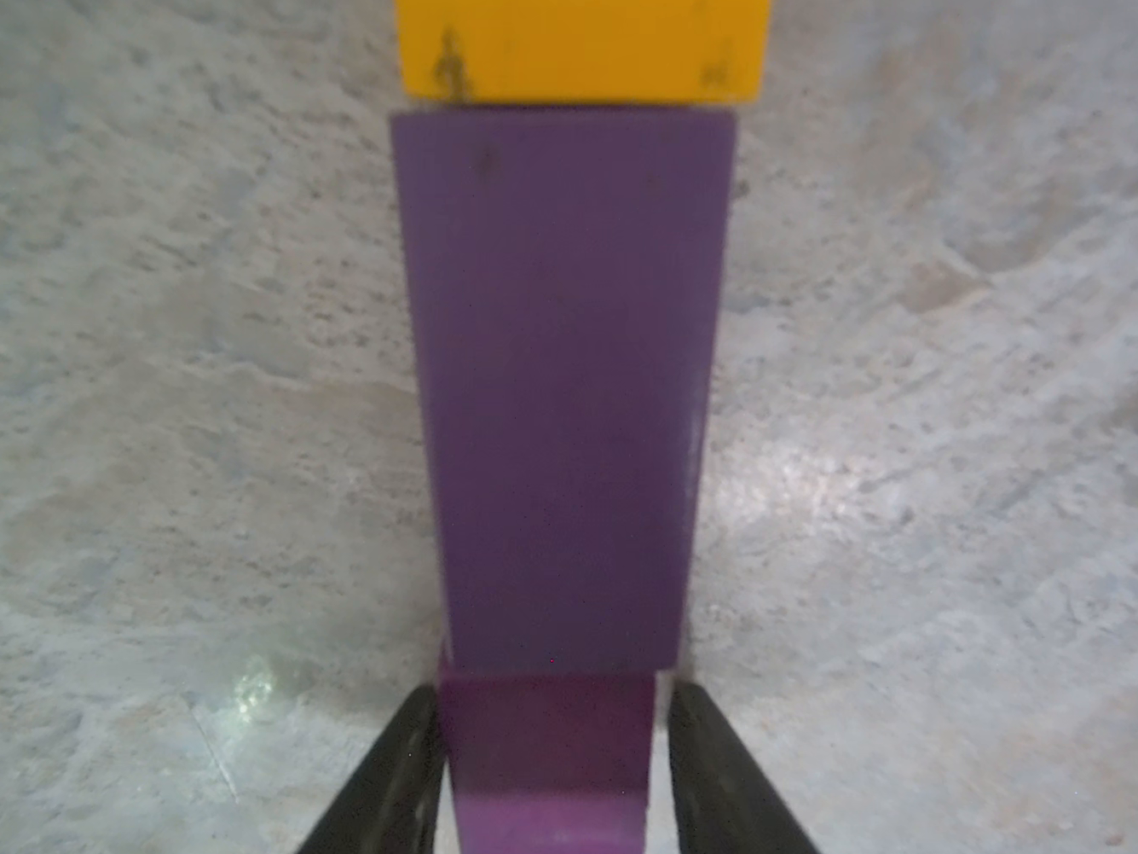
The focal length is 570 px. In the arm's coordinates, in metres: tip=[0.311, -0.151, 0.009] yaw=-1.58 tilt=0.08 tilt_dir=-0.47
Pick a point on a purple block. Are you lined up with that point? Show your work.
Purple block: at (547, 740)
Where the gripper would land: (562, 705)
Offset right in the picture ≈ -0.003 m
Offset up in the picture ≈ 0.011 m (measured parallel to the ground, though from here the point appears below the landing spot)
Picture right, in the arm's axes = (cos(yaw), sin(yaw)) = (cos(-1.58), sin(-1.58)) = (-0.009, -1.000)
Picture up, in the arm's axes = (-sin(yaw), cos(yaw)) = (1.000, -0.009)
Move = offset right * picture right + offset up * picture up = -0.003 * (-0.009, -1.000) + 0.011 * (1.000, -0.009) = (0.011, 0.003) m
Target = tip + move = (0.311, -0.151) + (0.011, 0.003) = (0.322, -0.148) m
Length of the move = sqrt(0.011^2 + 0.003^2) = 0.011 m
Lined up (within 0.02 m)? 0.011 < 0.02, so yes
